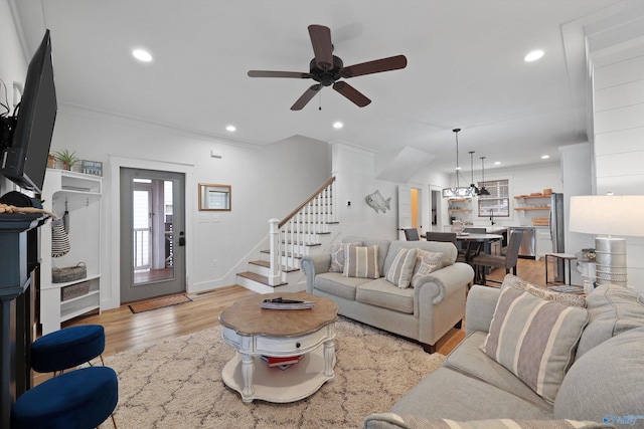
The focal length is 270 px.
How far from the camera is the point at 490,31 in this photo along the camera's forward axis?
218 centimetres

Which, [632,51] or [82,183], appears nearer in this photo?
[632,51]

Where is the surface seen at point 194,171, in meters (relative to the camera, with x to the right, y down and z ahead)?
(-2.13, -0.72, 4.47)

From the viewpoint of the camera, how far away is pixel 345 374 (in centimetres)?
210

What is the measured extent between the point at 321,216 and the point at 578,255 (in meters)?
3.71

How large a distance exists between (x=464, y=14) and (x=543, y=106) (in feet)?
8.74

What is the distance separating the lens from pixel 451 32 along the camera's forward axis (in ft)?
7.20

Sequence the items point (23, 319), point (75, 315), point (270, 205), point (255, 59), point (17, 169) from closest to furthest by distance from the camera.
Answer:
point (17, 169) → point (23, 319) → point (255, 59) → point (75, 315) → point (270, 205)

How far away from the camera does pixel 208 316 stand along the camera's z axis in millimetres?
3365

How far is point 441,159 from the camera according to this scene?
7055 mm

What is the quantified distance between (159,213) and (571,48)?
532cm

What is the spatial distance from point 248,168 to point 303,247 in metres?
1.89

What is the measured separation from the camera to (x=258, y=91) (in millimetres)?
3193

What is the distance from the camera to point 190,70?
8.91 feet

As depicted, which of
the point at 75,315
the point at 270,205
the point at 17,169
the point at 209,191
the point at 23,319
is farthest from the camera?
the point at 270,205

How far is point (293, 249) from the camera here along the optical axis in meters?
4.79

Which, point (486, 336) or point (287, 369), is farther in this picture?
point (287, 369)

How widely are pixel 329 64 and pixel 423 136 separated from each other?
3535mm

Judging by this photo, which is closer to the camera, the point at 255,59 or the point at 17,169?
the point at 17,169

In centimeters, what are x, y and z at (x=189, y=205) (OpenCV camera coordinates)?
(-218, -15, 441)

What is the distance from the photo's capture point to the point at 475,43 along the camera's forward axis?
234cm

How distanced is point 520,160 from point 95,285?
9374 mm

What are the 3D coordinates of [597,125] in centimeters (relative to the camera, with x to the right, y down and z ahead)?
(233, -76, 227)
